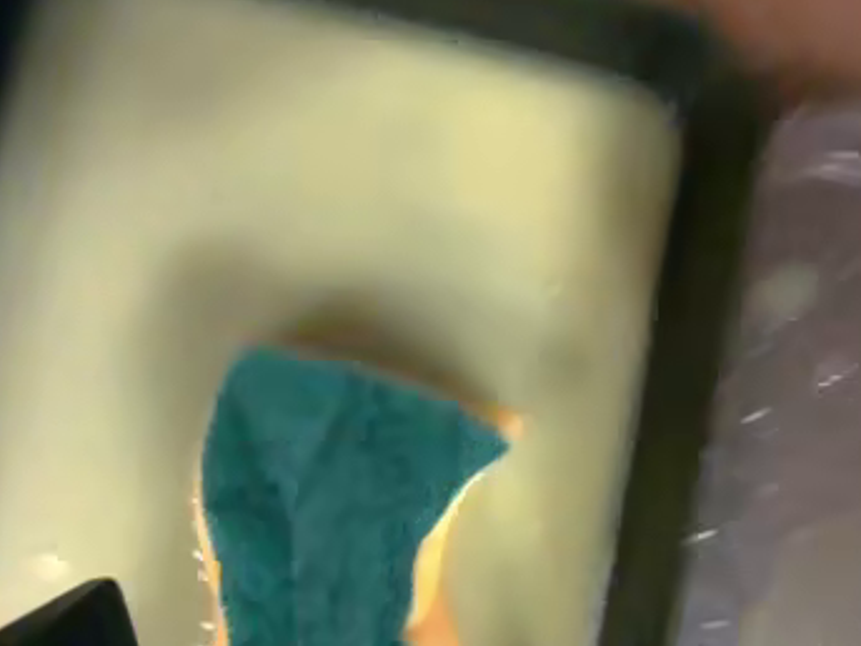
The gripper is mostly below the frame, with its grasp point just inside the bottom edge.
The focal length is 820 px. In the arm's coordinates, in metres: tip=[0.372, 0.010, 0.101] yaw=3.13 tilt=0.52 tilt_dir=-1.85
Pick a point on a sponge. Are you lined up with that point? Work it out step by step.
Sponge: pixel (326, 557)
Spot straight below the gripper: (475, 498)
Gap right in the picture: about -0.033 m
Gap up in the picture: about -0.012 m
Picture right, in the arm's axes = (cos(yaw), sin(yaw)) = (cos(3.13), sin(3.13)) = (-1.000, 0.012)
Picture up, in the arm's axes = (-sin(yaw), cos(yaw)) = (-0.012, -1.000)
Move = gap right * picture right + gap up * picture up = -0.033 * (-1.000, 0.012) + (-0.012) * (-0.012, -1.000) = (0.033, 0.012) m
Target = tip + move = (0.372, 0.010) + (0.033, 0.012) = (0.405, 0.022) m
Distance to move = sqrt(0.033^2 + 0.012^2) = 0.035 m
Lined up (within 0.02 m)? 0.035 >= 0.02, so no
